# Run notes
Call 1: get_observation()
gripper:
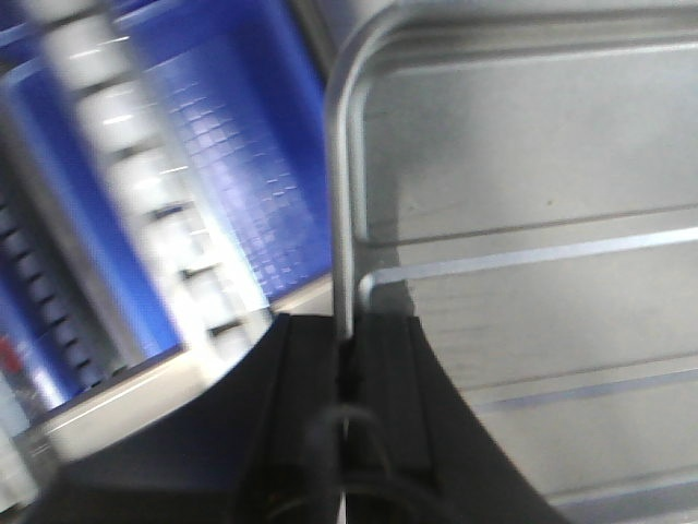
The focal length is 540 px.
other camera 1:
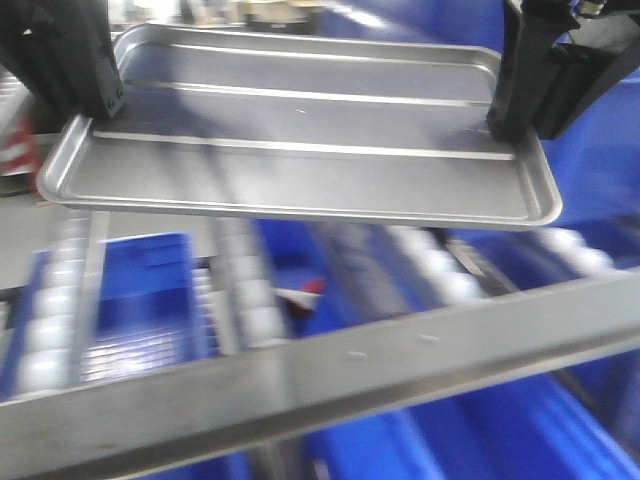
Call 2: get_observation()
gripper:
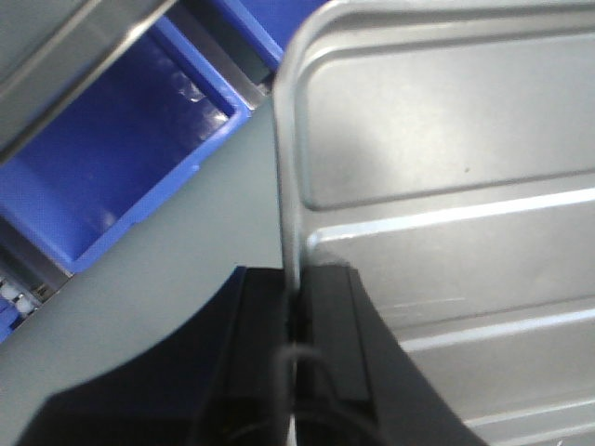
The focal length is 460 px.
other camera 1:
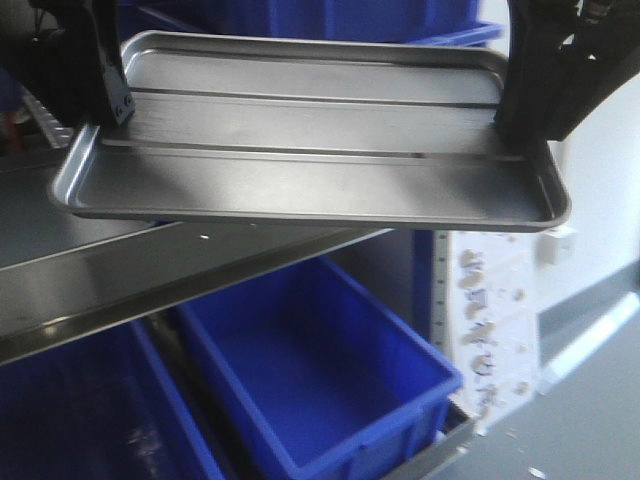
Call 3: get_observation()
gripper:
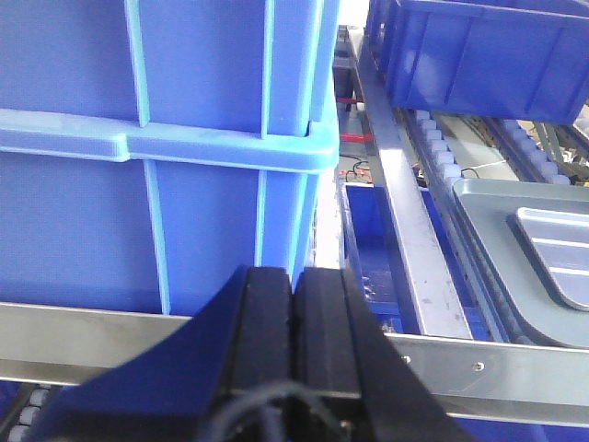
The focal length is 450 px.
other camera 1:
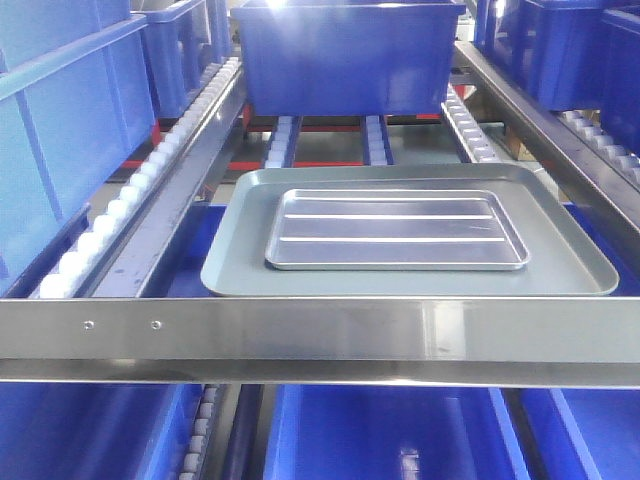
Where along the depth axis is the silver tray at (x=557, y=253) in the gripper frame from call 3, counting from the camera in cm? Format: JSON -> {"answer_cm": 44.2}
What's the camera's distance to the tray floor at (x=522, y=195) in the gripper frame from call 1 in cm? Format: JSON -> {"answer_cm": 13.0}
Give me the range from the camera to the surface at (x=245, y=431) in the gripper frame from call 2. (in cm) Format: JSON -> {"answer_cm": 6.6}
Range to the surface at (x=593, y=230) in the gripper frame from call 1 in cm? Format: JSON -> {"answer_cm": 13.6}
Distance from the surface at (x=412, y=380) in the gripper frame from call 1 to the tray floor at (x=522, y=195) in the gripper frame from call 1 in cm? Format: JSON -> {"answer_cm": 6.3}
